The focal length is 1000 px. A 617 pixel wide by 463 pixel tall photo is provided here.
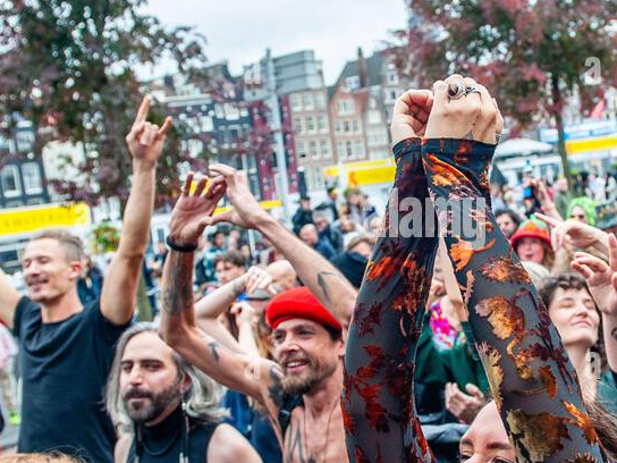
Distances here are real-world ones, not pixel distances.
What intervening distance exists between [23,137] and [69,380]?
5.20 metres

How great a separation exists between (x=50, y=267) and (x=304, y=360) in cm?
141

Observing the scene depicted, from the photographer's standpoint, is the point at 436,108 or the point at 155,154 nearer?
the point at 436,108

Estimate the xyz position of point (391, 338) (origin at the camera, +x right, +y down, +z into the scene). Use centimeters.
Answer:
(14, 18, 168)

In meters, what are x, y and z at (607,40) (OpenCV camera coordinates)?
(2.84, -1.82, 9.34)

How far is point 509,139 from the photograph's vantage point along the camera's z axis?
12.3 m

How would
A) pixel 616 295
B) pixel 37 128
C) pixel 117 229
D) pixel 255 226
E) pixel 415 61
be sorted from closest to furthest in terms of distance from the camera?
pixel 616 295, pixel 255 226, pixel 37 128, pixel 415 61, pixel 117 229

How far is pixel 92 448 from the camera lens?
12.8 ft

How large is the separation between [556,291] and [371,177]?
18266 millimetres

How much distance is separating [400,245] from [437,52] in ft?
26.0

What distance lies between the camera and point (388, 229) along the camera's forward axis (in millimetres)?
1660

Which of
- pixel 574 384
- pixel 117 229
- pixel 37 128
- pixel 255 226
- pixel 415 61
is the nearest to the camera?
pixel 574 384

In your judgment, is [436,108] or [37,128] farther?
[37,128]

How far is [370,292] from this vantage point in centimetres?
169

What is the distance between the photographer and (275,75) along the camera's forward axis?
1025 cm

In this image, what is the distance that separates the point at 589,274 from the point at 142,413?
1.56 m

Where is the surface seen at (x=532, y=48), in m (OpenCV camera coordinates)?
(2.01, -1.64, 8.86)

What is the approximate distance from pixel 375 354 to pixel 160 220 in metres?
31.8

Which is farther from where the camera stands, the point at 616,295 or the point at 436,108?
the point at 616,295

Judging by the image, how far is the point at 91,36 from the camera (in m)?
7.88

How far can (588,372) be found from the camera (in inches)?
131

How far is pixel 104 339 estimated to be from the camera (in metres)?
3.90

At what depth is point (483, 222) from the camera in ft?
4.83
